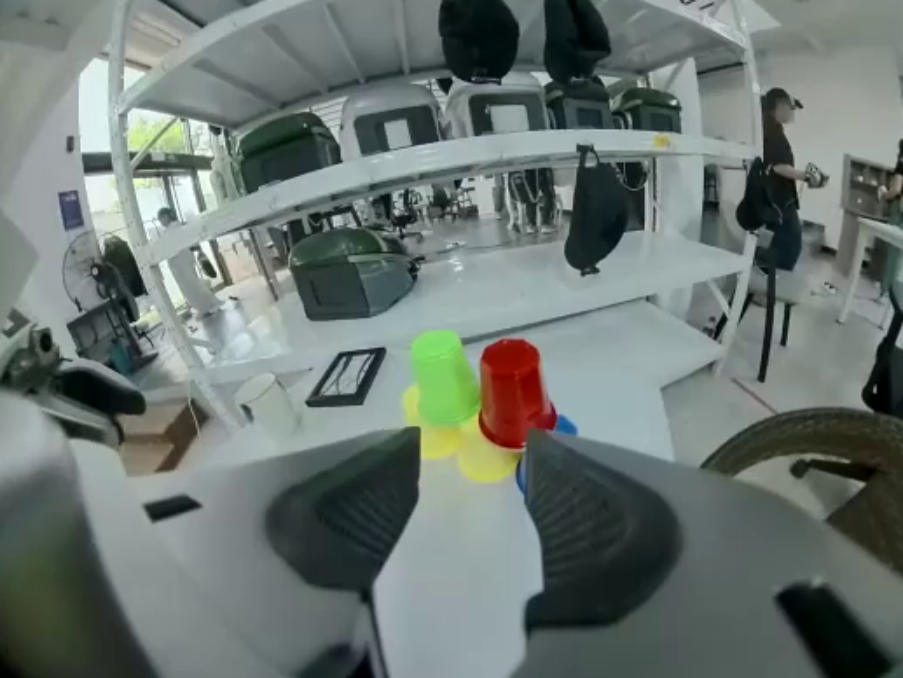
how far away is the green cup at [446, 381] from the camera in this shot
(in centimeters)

Roughly 23.6 cm.

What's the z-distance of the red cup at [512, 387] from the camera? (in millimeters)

That's 192 mm.

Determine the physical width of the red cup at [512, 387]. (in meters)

roughly 0.050 m

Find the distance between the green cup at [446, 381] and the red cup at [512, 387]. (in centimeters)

I get 7.1 cm.

